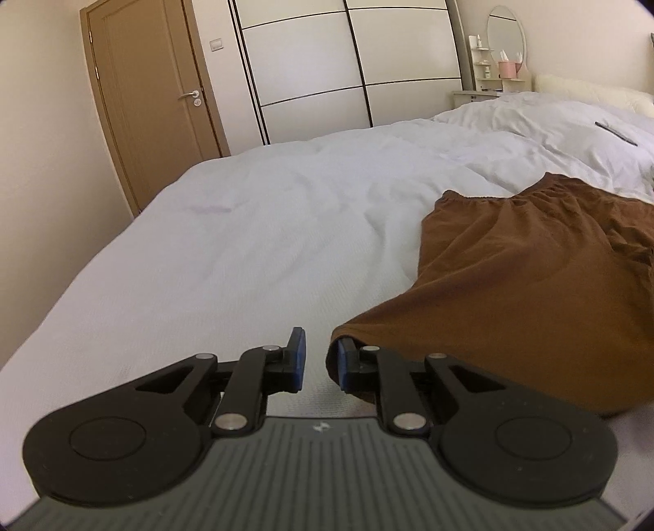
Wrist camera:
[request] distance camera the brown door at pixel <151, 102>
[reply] It's roughly 1.756 m from the lens.
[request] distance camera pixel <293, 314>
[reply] It's roughly 0.299 m from the lens.
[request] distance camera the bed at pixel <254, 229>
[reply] It's roughly 0.500 m from the lens.
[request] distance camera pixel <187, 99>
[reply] It's roughly 1.801 m from the lens.
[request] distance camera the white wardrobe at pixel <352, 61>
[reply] It's roughly 1.842 m from the lens.
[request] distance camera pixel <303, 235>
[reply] It's roughly 0.440 m from the lens.
